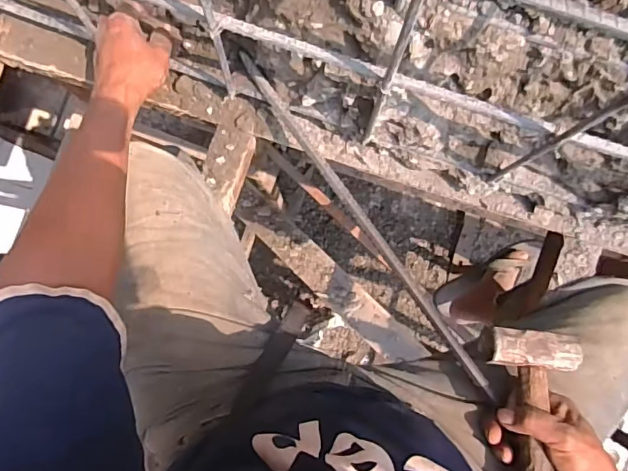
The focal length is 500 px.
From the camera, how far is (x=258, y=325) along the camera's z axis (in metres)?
0.568

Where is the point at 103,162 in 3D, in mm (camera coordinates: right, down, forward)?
(-190, -66, 455)

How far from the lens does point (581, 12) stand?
0.966ft

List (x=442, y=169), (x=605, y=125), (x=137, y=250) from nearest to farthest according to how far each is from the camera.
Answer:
(x=605, y=125) < (x=137, y=250) < (x=442, y=169)

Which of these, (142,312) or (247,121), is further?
(247,121)

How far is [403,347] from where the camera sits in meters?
1.758

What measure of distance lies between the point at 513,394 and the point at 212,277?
34.4cm

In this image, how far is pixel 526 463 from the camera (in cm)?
48.5

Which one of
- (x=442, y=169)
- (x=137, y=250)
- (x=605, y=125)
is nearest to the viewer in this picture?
(x=605, y=125)

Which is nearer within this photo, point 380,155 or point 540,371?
point 540,371

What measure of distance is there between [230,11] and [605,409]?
1.981ft

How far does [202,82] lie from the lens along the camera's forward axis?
0.630 m

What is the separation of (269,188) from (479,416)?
4.585 ft

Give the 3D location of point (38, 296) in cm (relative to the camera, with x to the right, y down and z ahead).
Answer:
(-19.4, 4.3, 35.3)

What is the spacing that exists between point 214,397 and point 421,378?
23.2 centimetres

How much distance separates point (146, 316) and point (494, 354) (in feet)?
1.177

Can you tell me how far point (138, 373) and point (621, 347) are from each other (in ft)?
1.718

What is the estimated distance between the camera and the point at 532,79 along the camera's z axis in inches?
19.12

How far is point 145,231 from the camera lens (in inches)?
22.04

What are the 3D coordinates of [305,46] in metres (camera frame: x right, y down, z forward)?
(-0.007, -0.169, 0.450)

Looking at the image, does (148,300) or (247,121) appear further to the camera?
(247,121)

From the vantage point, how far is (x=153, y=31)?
55.6 cm

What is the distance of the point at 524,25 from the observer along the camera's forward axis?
1.443ft
